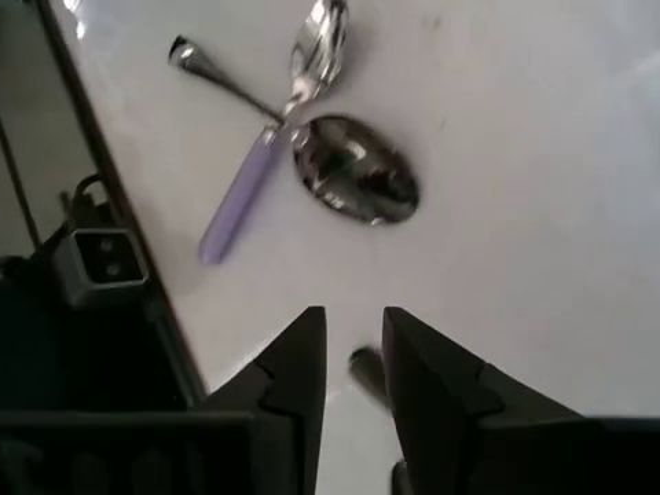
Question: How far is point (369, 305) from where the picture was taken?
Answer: 221 mm

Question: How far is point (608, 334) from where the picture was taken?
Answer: 170 mm

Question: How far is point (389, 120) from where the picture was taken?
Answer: 216 mm

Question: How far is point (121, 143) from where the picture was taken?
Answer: 326 mm

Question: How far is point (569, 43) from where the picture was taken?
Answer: 177 mm

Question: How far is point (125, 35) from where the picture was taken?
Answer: 323 mm

